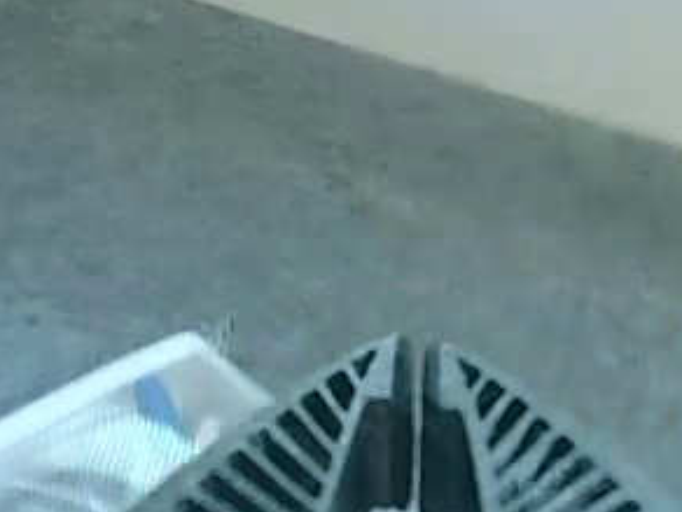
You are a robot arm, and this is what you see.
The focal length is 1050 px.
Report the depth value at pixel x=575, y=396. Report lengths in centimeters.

34.8 cm from the camera.

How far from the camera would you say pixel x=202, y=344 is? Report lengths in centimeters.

35.1 cm, roughly.

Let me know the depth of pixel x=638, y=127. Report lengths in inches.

Its depth is about 19.4 in.

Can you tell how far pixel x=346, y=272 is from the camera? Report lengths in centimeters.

Approximately 38.6 cm.

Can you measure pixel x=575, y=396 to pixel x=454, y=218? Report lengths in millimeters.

Looks like 99 mm.

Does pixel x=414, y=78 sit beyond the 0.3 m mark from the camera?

Yes

